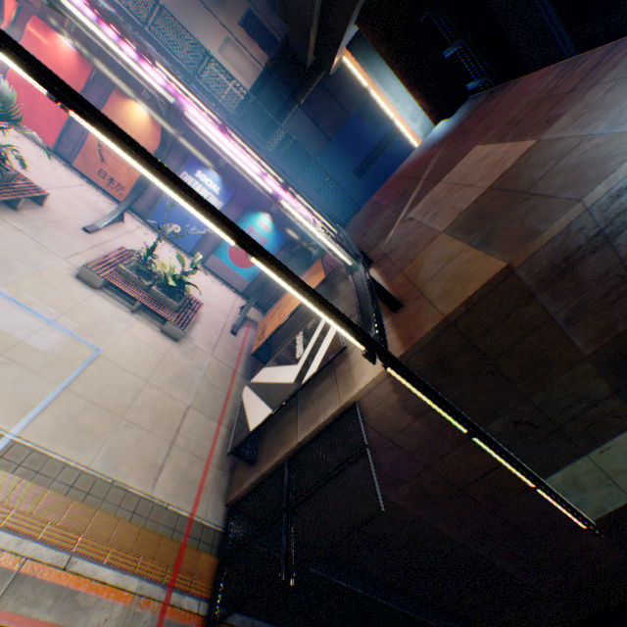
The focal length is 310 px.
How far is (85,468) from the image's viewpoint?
270 inches

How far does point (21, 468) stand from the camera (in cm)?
611

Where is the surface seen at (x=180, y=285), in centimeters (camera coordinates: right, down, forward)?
(-506, -106, 1195)

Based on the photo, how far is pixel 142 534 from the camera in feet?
22.1

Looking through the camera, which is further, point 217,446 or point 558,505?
point 217,446

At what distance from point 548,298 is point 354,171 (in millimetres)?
58868

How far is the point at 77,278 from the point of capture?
10609 mm

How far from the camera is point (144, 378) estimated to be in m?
9.62

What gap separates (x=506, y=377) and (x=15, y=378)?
1117 cm

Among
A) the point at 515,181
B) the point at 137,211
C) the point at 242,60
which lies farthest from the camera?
the point at 242,60

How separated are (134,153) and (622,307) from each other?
8957 mm

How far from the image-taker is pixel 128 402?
8.69m

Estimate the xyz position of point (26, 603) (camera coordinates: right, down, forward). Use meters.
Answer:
(-4.57, 4.63, 5.00)

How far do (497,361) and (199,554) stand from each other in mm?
8064

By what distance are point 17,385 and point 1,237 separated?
553cm

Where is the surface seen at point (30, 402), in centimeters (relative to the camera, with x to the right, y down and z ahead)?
(-632, 198, 701)

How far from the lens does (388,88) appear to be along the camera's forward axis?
18531 millimetres

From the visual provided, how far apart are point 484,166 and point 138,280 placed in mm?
12008

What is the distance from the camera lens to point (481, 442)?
5.39 metres

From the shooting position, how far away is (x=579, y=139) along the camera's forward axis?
21.4 feet

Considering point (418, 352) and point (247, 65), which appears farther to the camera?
point (247, 65)

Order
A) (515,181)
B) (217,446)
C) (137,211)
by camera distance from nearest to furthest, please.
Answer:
(515,181) < (217,446) < (137,211)

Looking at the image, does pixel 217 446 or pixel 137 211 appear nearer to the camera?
pixel 217 446
